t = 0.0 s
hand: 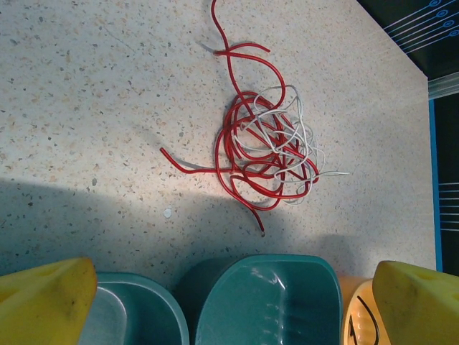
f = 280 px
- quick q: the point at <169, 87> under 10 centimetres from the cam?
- no
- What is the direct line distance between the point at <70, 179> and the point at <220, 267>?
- 12.5 centimetres
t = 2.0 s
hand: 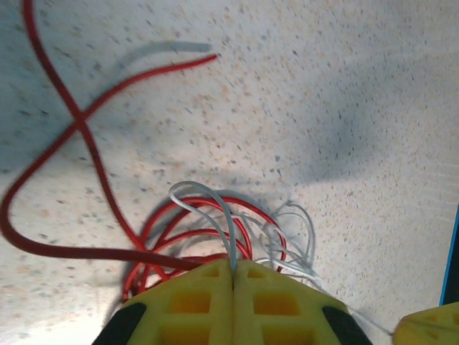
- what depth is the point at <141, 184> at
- 13.1 centimetres
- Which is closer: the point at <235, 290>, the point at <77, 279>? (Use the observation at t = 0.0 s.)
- the point at <77, 279>
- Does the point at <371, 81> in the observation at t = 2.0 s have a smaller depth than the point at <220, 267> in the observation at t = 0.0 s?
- no
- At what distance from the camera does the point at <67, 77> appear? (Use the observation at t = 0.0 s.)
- 20.2 centimetres
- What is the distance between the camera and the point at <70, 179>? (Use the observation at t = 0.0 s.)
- 19.6 centimetres
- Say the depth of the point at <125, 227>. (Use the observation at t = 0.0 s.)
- 21.6 centimetres
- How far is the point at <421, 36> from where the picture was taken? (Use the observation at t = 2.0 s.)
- 30.0 centimetres
